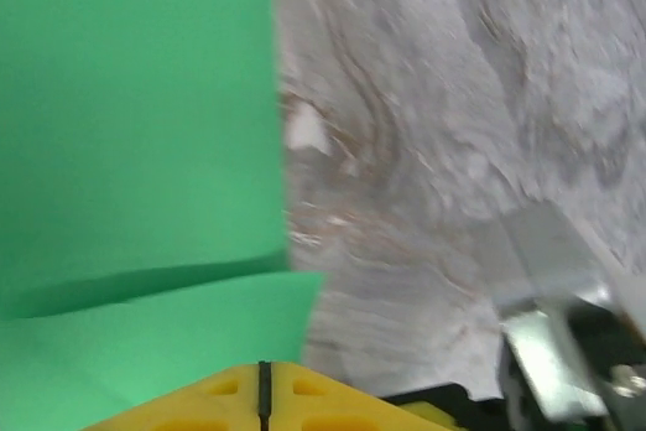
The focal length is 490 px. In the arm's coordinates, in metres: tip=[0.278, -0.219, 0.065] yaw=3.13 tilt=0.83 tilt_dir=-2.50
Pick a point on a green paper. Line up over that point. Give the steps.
Green paper: pixel (71, 369)
Spot straight below the gripper: (135, 339)
Gap right in the image ≈ -0.018 m
Gap up in the image ≈ -0.005 m
Image right, in the arm's axes = (cos(yaw), sin(yaw)) = (cos(3.13), sin(3.13)) = (-1.000, 0.012)
Image up, in the arm's axes = (-sin(yaw), cos(yaw)) = (-0.012, -1.000)
Move = gap right × image right + gap up × image up = -0.018 × (-1.000, 0.012) + (-0.005) × (-0.012, -1.000) = (0.018, 0.005) m
New position = tip + move = (0.278, -0.219) + (0.018, 0.005) = (0.296, -0.214) m
Distance to move = √(0.018² + 0.005²) = 0.019 m
Already lined up (within 0.02 m)? 0.019 < 0.02, so yes
